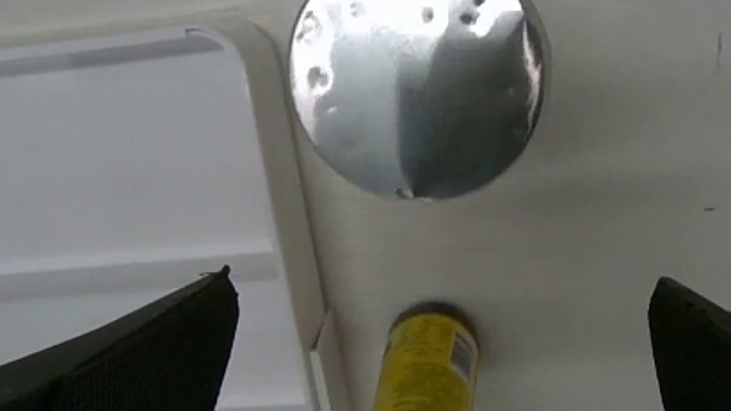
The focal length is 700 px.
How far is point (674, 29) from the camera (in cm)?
28.9
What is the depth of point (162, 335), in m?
0.115
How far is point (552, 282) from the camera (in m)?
0.328
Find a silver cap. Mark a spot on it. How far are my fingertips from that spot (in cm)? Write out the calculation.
Where the fingertips would meet: pixel (440, 291), depth ≈ 14.9 cm
Silver cap: pixel (420, 47), depth ≈ 14.6 cm
Ahead = object depth − fingertip depth = 14.6 − 14.9 = -0.3 cm
Right of the fingertips ≈ -0.4 cm
Down from the fingertips ≈ -5.1 cm
Distance = √(ahead² + right² + down²) = √((-0.3)² + (-0.4)² + (-5.1)²) = 5.1 cm
